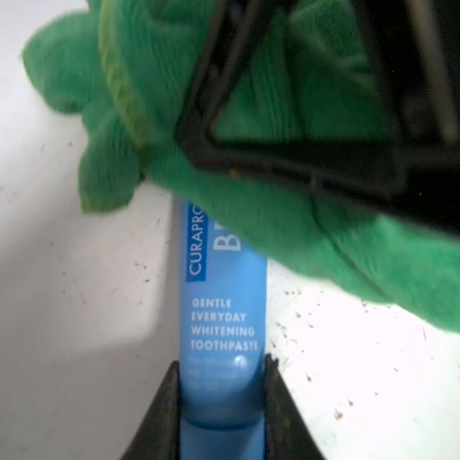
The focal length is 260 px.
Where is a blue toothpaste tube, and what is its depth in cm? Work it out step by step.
Location: (222, 270)
Edge pixels: (180, 331), (264, 332)
Span in pixels = √((264 − 180)² + (332 − 331)²) = 84 px
Actual span ≈ 3.0 cm
Depth = focal length × actual span / span in pixels = 260 × 3.0 / 84 = 9.3 cm
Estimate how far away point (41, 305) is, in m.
0.106
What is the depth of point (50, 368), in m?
0.103
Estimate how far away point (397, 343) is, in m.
0.104
